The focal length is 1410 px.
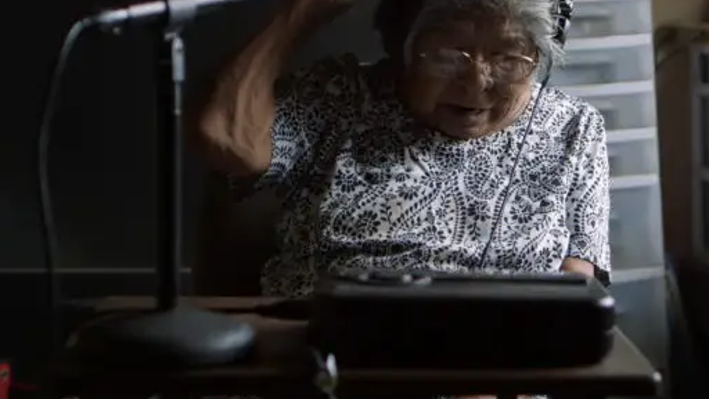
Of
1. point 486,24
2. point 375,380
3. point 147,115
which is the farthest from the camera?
point 147,115

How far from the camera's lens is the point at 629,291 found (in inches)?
129

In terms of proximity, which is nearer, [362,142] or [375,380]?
[375,380]

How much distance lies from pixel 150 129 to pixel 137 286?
34 cm

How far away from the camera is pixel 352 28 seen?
3.00 m

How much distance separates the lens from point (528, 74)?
1.76 metres

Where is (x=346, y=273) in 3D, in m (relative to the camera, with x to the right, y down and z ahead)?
(-0.01, 0.07, 1.28)

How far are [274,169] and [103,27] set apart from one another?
27.8 inches

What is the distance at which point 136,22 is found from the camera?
114cm

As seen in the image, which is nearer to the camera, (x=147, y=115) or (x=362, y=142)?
(x=362, y=142)

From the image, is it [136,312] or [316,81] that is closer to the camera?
[136,312]

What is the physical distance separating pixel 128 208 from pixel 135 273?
0.14m

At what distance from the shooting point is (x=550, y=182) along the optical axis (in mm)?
1804

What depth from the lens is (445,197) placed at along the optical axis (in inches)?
70.6

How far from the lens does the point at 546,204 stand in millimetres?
1797

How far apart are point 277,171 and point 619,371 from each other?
0.77 m

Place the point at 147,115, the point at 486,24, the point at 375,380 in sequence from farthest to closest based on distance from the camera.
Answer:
the point at 147,115, the point at 486,24, the point at 375,380

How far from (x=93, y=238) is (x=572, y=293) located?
209 centimetres

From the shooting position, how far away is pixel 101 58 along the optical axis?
3.07 metres

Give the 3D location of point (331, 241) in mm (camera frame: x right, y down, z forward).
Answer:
(-28, 52, 1775)

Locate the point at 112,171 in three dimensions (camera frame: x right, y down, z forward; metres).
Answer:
(-0.52, -0.06, 3.09)

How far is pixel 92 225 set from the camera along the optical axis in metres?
3.10

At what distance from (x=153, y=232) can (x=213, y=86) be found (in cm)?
134
